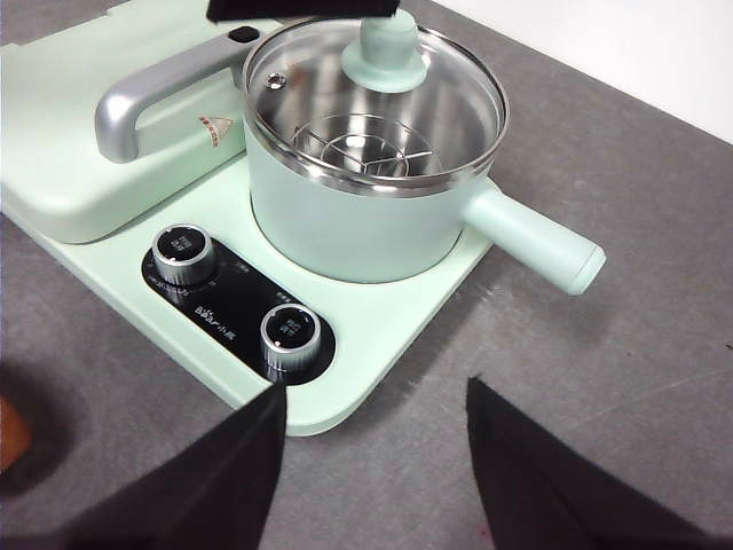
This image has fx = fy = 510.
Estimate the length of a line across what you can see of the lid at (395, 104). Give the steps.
Physical size: about 15.6 cm
Edge pixels: (246, 119), (504, 94)
Apparent size = sqrt((504 - 246)^2 + (119 - 94)^2) = 259 px
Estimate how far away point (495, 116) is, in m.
0.32
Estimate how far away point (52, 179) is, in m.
0.30
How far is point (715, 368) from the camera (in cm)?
39.8
